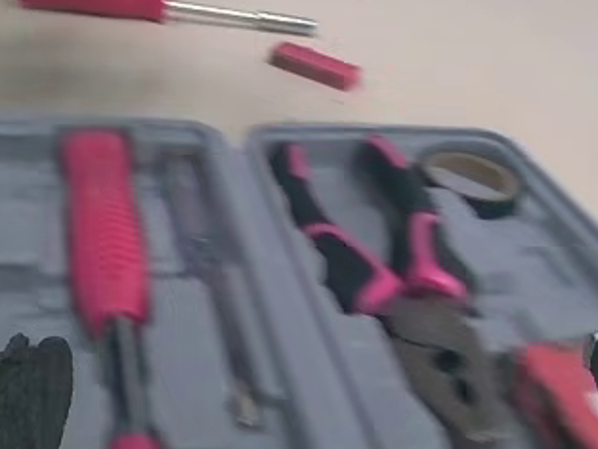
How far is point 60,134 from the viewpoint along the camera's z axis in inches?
10.93

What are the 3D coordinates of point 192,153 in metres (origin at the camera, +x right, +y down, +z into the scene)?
(-0.040, -0.026, 0.290)

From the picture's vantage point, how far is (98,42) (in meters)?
0.408

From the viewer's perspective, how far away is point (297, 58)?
1.363ft

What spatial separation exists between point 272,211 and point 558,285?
4.00 inches

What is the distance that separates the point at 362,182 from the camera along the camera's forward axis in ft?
0.993

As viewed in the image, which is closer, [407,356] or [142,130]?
[407,356]

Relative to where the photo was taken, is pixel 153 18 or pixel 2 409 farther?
pixel 153 18

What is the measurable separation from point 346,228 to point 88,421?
12.4 cm

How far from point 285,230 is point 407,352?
0.062 metres

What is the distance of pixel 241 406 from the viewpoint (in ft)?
0.618

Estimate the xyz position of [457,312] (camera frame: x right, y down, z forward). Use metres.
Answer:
(0.048, 0.027, 0.230)

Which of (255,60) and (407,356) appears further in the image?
(255,60)

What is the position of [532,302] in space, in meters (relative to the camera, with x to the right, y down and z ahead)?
(0.077, 0.026, 0.249)

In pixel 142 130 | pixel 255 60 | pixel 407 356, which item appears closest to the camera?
pixel 407 356

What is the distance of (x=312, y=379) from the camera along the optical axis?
193mm

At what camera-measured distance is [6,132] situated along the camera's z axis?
0.271 meters

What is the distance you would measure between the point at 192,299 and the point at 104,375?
36mm

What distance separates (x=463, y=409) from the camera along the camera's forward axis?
195 mm

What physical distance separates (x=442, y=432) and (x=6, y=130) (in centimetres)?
18.3

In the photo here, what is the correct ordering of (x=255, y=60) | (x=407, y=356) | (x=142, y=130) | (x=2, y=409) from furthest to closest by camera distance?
(x=255, y=60), (x=142, y=130), (x=407, y=356), (x=2, y=409)

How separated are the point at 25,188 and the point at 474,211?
0.553ft

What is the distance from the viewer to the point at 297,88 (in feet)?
1.324
